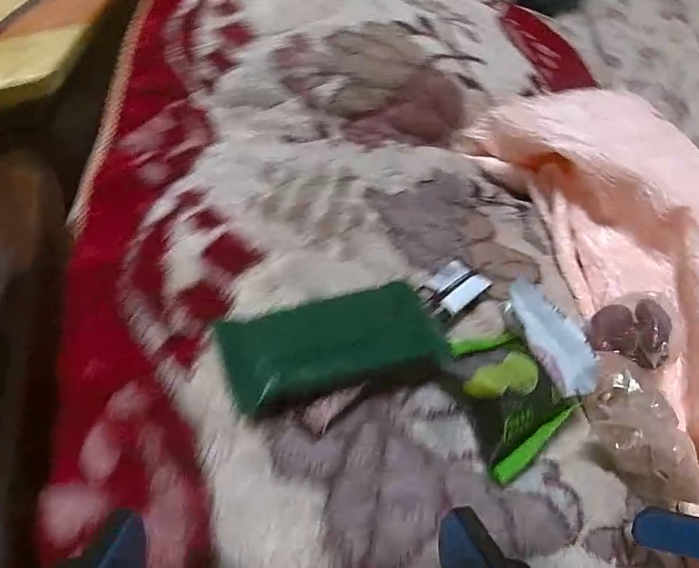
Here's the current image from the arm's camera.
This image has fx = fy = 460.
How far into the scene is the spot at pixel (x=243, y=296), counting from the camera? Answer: 0.215 metres.
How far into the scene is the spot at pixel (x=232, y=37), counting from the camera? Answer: 0.341 metres.
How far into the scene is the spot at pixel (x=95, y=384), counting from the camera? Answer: 0.175 metres.
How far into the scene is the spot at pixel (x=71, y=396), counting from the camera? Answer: 0.170 metres.
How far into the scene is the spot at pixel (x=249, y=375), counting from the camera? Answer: 0.176 metres.
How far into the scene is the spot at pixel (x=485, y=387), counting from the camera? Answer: 0.180 metres.
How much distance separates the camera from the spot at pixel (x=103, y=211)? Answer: 0.252 metres.
